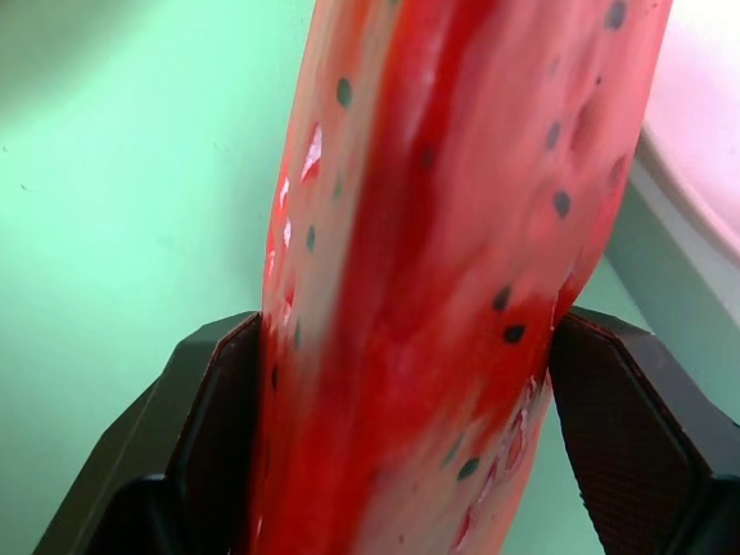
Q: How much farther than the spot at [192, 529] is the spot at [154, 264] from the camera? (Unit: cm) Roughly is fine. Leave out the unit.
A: 7
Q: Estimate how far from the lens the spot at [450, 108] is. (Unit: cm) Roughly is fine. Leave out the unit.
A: 6
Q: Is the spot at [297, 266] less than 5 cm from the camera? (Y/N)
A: N
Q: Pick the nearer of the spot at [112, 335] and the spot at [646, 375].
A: spot at [646, 375]
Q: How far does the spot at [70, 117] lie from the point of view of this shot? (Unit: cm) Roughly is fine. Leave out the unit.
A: 13
